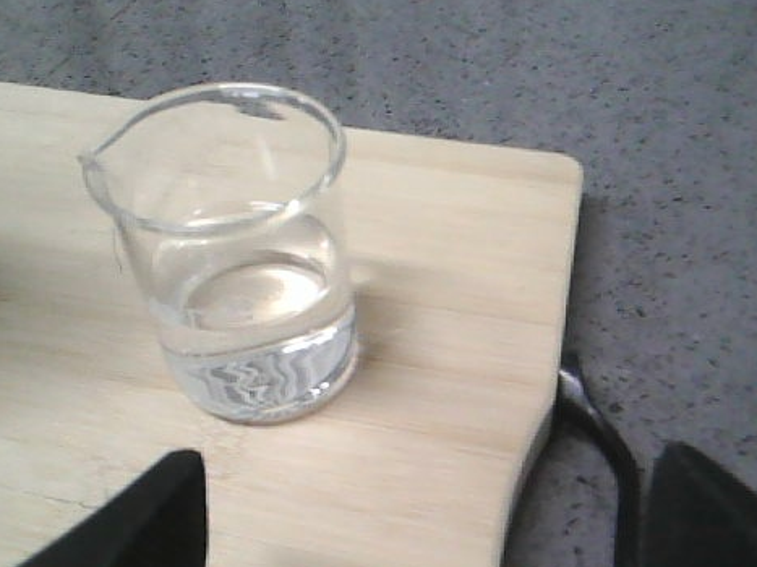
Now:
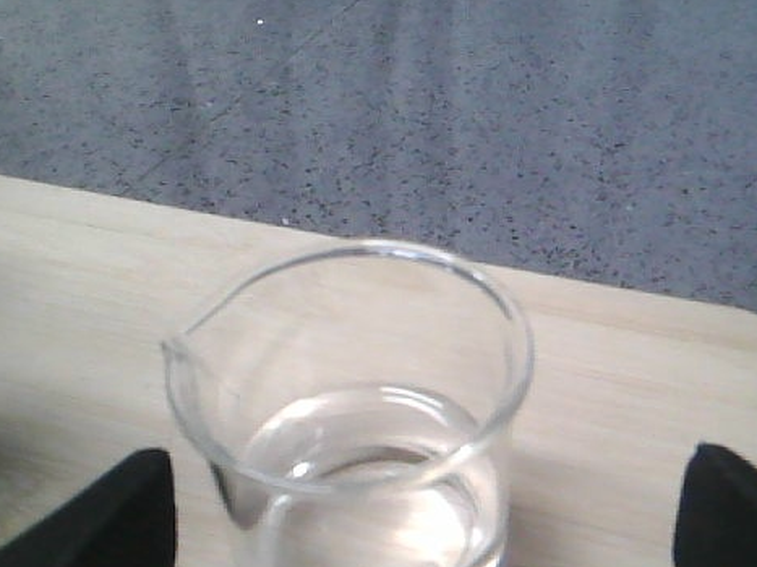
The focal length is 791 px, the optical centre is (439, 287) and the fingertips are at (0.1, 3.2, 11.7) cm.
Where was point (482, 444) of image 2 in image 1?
[307, 202]
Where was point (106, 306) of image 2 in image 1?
[31, 174]
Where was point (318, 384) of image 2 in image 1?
[203, 203]
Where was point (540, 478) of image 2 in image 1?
[392, 278]
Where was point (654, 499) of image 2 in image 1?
[476, 286]
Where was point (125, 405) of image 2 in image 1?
[57, 247]
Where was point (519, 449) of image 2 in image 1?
[378, 260]
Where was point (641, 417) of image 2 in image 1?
[472, 233]
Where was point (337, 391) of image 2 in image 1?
[219, 207]
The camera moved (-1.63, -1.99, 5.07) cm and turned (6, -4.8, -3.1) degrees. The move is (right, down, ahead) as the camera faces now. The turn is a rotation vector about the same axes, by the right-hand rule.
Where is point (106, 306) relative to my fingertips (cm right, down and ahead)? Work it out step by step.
Same point in image 1: (31, 174)
Lens distortion: small
Corrected for the turn = (31, 174) rotated by (-6, 4.8, 3.1) degrees = (119, 241)
Parallax in y = 241 - 306 = -65 px
Pixels from centre = 241 - 287 = -46 px
Depth = (focal length × move down - pixels from centre × move ahead) / parallax = (791 × (-1.99) - (-46) × 5.07) / (-65) = (-1574.09 - (-233.22)) / (-65) = -1340.87 / (-65) = 20.6 cm
Right of the camera = (x - centre x) × depth / focal length = (106 - 439) × 20.6 / 791 = -8.7 cm
Down from the camera = (y - centre y) × depth / focal length = (306 - 287) × 20.6 / 791 = 0.5 cm
Offset = (right, down, depth) - fingertips = (-8.7, 0.5, 20.6) - (0.1, 3.2, 11.7) = (-8.8, -2.7, 8.9) cm
Between the fingers? no
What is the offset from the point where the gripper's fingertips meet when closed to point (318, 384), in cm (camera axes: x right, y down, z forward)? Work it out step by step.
Same point in image 1: (203, 203)
Lens distortion: small
Corrected for the turn = (203, 203) rotated by (-6, 4.8, 3.1) degrees = (277, 277)
Parallax in y = 277 - 384 = -107 px
Pixels from centre = 277 - 287 = -10 px
Depth = (focal length × move down - pixels from centre × move ahead) / parallax = (791 × (-1.99) - (-10) × 5.07) / (-107) = (-1574.09 - (-50.7)) / (-107) = -1523.39 / (-107) = 14.2 cm
Right of the camera = (x - centre x) × depth / focal length = (318 - 439) × 14.2 / 791 = -2.2 cm
Down from the camera = (y - centre y) × depth / focal length = (384 - 287) × 14.2 / 791 = 1.7 cm
Offset = (right, down, depth) - fingertips = (-2.2, 1.7, 14.2) - (0.1, 3.2, 11.7) = (-2.3, -1.5, 2.5) cm
Between the fingers? no
